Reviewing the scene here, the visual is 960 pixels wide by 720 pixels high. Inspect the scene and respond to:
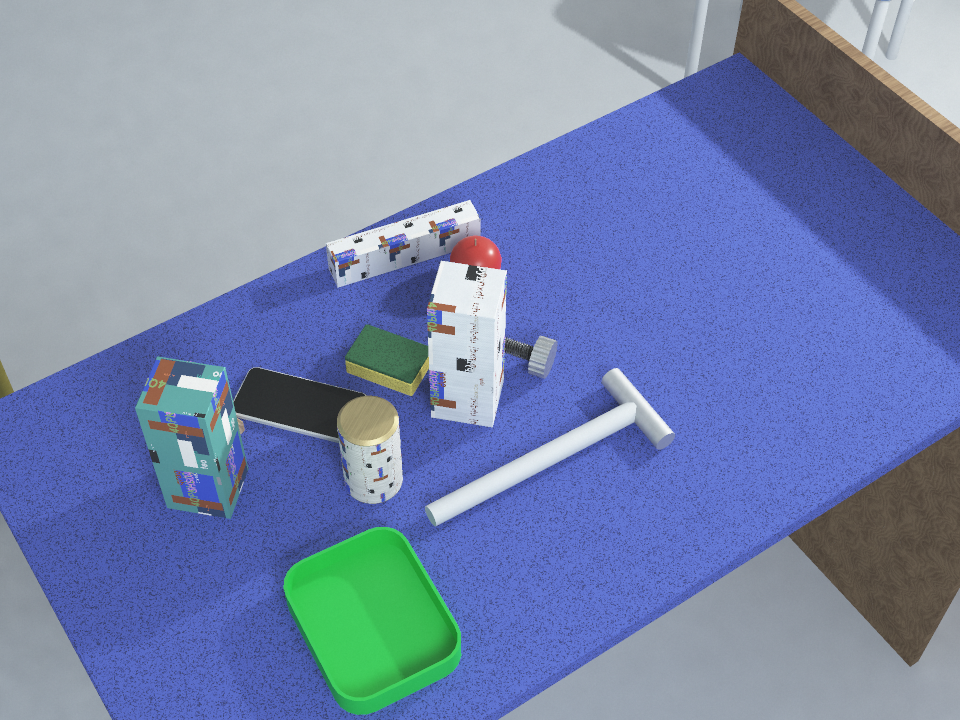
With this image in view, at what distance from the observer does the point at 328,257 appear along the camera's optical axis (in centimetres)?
175.6

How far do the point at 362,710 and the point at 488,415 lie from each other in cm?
37.8

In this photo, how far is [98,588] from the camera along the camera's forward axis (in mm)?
1497

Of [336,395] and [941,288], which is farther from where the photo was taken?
[941,288]

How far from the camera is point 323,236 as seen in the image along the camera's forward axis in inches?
119.32

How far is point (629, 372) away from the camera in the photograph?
1.68 m

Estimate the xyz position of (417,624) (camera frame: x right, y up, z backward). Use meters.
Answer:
(-0.066, -0.278, -1.469)

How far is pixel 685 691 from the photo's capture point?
238.2 centimetres

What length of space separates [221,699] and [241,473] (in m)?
0.26

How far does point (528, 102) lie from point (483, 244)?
164.2 centimetres

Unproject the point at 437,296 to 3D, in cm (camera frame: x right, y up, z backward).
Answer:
(-4.5, 6.8, -149.1)

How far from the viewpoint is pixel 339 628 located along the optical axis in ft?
4.81

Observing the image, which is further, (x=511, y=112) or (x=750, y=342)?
(x=511, y=112)

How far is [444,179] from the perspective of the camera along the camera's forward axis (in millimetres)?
3140

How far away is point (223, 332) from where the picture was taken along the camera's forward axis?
1.72 metres

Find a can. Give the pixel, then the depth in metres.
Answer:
(370, 449), 1.476 metres

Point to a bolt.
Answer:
(534, 354)

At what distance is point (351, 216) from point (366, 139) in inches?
9.69
